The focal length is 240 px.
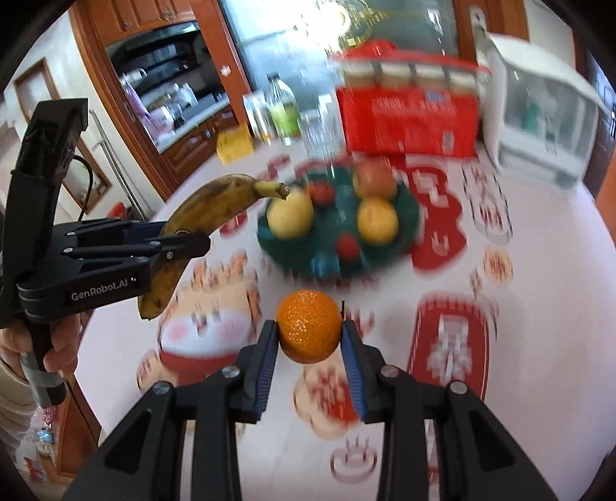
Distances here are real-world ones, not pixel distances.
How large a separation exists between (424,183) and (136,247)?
16.51 inches

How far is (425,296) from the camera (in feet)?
0.820

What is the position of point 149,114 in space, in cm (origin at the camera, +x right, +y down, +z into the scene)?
(-90.9, -85.9, 89.7)

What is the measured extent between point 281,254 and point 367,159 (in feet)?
0.953

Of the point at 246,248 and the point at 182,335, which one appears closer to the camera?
the point at 182,335

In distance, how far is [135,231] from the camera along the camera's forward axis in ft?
0.496

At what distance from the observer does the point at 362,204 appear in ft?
0.955

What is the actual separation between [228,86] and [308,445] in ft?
2.829

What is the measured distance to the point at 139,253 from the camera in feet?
0.347

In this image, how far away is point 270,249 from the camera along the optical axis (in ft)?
1.033

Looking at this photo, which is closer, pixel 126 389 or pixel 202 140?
pixel 126 389

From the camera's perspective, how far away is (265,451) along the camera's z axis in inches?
7.31

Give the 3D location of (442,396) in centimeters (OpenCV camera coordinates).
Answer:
(4.6, 4.5, 6.2)

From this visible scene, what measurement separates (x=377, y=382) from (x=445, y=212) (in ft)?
1.087

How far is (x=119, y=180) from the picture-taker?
104.2 centimetres

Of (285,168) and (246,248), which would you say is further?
(285,168)

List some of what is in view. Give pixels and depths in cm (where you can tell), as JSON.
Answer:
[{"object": "banana", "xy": [215, 208], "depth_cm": 16.3}, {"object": "red package", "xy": [408, 116], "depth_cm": 34.5}, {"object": "white appliance", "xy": [539, 127]}, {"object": "green plate", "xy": [408, 216], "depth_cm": 29.9}, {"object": "yellow box", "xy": [234, 145], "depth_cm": 56.1}]

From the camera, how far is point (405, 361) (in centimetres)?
21.4
